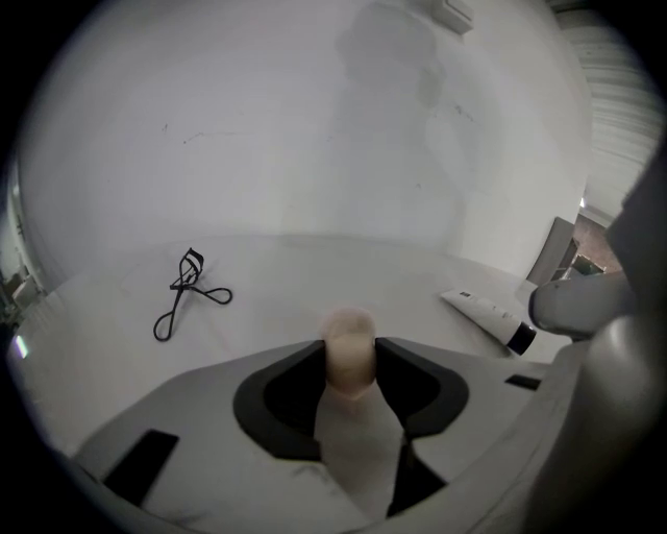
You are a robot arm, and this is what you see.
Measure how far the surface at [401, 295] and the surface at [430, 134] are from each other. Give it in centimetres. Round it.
approx. 31 centimetres
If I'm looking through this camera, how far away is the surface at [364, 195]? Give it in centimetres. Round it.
approx. 26 centimetres
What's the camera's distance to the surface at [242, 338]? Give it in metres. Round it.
approx. 0.10 metres
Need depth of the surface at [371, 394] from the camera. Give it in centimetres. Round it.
approx. 9 centimetres
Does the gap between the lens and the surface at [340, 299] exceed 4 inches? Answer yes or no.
yes
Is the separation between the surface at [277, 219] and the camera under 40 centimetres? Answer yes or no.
yes
